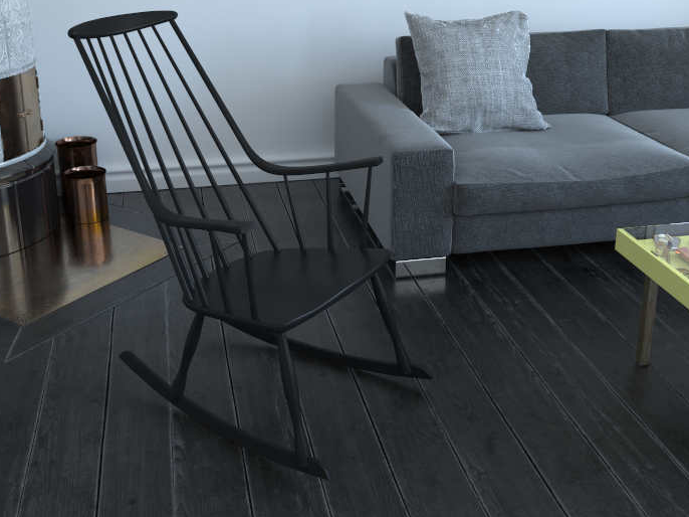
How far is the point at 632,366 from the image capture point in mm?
2648

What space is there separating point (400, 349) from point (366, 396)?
0.16m

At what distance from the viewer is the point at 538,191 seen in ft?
10.2

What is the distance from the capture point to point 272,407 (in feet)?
8.06

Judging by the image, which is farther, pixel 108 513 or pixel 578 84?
pixel 578 84

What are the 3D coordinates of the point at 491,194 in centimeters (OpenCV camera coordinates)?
(51, -22, 307)

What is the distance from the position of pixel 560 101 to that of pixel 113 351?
7.13 feet

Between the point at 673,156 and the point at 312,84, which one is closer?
the point at 673,156

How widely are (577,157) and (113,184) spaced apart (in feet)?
6.66

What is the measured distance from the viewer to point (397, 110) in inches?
135

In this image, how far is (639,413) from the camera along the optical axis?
7.97 feet

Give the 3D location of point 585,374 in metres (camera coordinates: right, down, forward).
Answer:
(0.69, 0.33, 2.61)

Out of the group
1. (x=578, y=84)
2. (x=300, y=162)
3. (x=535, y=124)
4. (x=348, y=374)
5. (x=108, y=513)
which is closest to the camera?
(x=108, y=513)

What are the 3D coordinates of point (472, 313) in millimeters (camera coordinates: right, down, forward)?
(421, 177, 2947)

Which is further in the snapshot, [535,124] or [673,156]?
[535,124]

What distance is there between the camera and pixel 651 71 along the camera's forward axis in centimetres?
384

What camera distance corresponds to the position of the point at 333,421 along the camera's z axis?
2400mm

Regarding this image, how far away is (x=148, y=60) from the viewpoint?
3798 mm

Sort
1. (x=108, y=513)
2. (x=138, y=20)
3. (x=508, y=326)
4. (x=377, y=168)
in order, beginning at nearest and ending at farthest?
(x=108, y=513) → (x=138, y=20) → (x=508, y=326) → (x=377, y=168)

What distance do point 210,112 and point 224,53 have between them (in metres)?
0.27

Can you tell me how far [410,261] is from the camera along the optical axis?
3161 millimetres

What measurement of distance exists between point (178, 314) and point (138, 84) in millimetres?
1342

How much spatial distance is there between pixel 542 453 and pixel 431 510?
0.36 m
